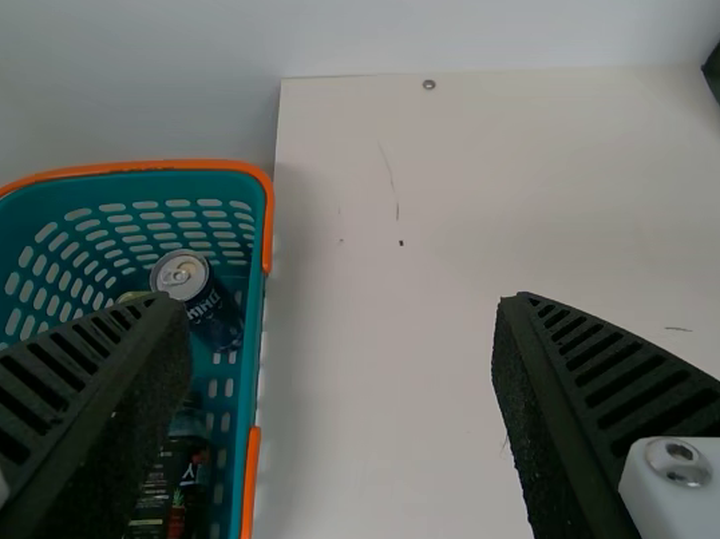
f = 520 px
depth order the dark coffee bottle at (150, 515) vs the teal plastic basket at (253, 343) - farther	The dark coffee bottle
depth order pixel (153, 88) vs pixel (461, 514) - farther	Pixel (153, 88)
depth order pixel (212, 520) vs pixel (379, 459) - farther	Pixel (212, 520)
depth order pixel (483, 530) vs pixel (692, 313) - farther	Pixel (692, 313)
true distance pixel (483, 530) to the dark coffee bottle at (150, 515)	0.29 m
